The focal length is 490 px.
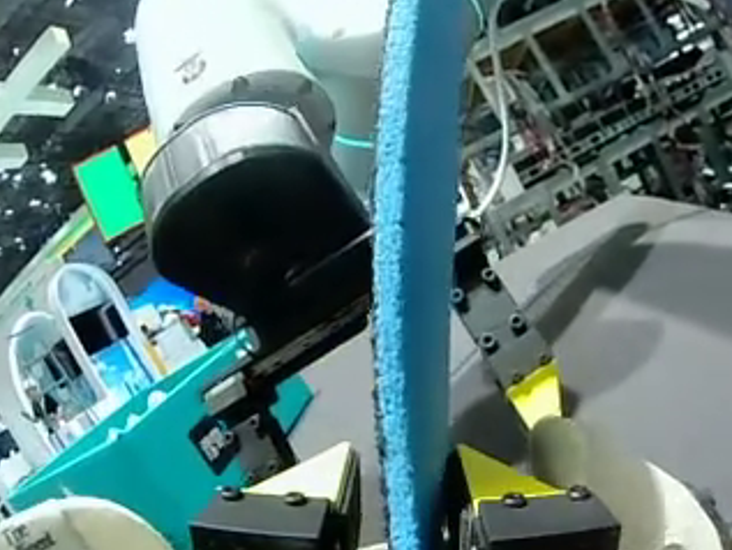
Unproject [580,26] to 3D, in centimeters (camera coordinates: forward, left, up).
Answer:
(201.9, -102.6, 123.5)

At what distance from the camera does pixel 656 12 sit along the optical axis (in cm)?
198.3

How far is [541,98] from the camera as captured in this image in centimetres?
211.4

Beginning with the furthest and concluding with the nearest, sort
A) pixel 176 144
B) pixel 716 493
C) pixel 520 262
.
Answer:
1. pixel 520 262
2. pixel 716 493
3. pixel 176 144

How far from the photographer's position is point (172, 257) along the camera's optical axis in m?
0.15

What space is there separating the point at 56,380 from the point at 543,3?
5997 mm

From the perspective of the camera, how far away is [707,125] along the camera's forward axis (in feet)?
6.52

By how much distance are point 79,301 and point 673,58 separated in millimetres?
6490

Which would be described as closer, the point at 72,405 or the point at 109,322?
the point at 72,405

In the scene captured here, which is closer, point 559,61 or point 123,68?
point 559,61

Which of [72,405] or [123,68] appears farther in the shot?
[123,68]

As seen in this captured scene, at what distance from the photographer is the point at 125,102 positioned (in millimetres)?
6855

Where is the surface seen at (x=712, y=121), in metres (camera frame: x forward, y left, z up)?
(2.018, -1.806, 0.824)

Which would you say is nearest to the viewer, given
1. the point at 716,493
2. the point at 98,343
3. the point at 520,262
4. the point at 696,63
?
the point at 716,493

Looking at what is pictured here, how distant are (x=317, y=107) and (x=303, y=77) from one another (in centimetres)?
1.8

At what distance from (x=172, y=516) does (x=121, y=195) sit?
770.9 cm

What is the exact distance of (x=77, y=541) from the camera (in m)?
0.12

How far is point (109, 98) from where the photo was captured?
21.635ft

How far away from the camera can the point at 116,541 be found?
12.3 cm

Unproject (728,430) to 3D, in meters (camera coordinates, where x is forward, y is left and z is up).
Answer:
(0.195, -0.187, -0.084)

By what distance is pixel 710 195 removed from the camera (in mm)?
2039

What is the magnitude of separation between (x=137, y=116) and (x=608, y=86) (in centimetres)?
740.0

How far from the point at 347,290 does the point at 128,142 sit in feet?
26.40
